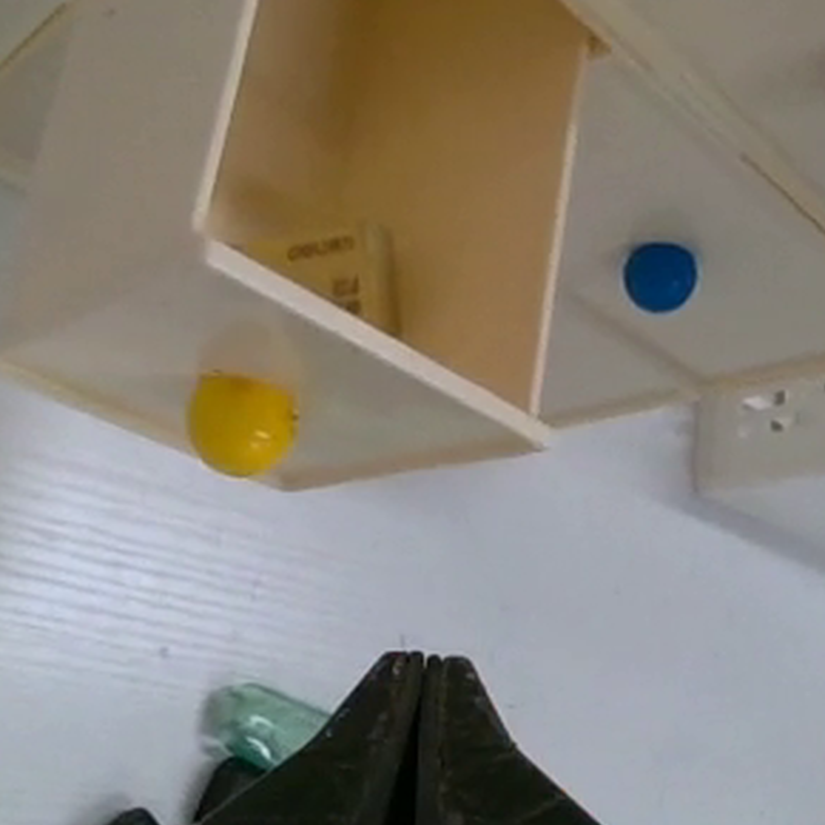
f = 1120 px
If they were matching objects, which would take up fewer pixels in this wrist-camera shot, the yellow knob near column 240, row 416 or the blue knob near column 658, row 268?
the blue knob
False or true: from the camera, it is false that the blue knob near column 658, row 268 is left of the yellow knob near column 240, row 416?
true
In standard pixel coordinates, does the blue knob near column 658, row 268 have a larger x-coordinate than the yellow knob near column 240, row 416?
yes
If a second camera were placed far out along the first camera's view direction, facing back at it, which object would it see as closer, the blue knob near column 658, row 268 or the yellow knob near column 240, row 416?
the blue knob
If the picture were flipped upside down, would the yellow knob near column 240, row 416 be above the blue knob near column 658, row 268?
yes
